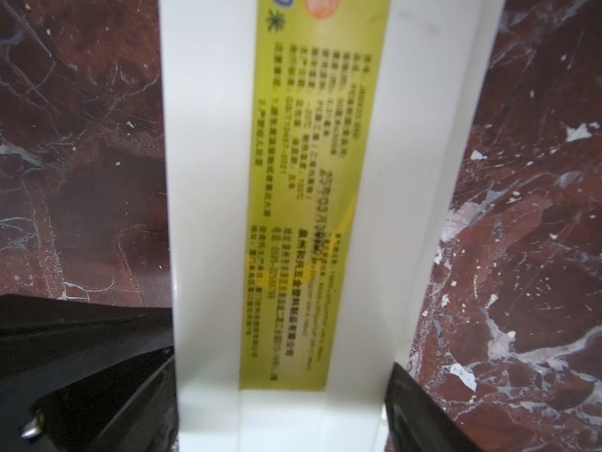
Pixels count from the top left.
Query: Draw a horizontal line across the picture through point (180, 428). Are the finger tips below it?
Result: No.
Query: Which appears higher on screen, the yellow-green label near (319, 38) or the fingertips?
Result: In the camera image, the yellow-green label near (319, 38) appears higher than the fingertips.
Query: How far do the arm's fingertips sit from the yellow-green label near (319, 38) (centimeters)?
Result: Something like 10 cm.
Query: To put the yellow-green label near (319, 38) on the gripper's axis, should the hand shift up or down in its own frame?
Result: Shift up.
